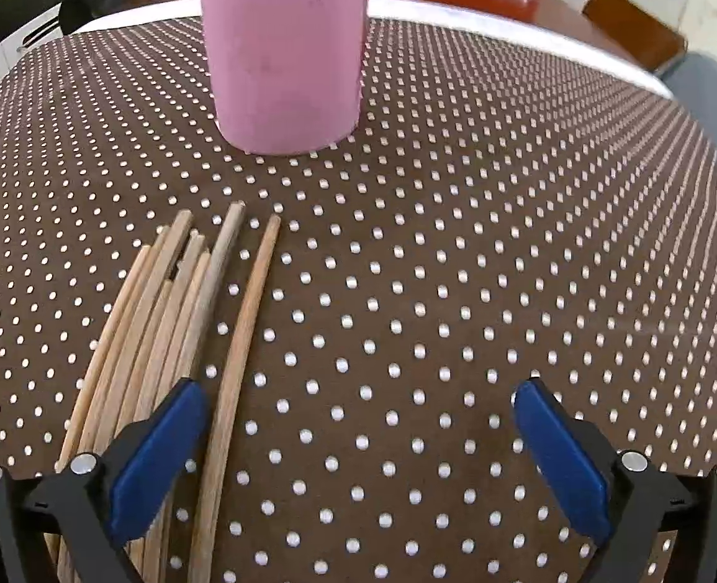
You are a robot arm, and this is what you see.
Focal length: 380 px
Depth to the surface at (203, 395), please. Measure in centimetres. Just the number.
10.9
Please tell me whether the surface at (258, 376) or the surface at (66, 191) is farther from the camera.
surface at (66, 191)
What's the depth of the surface at (623, 497) in this frame (centimetres)? Just the number.
5.6
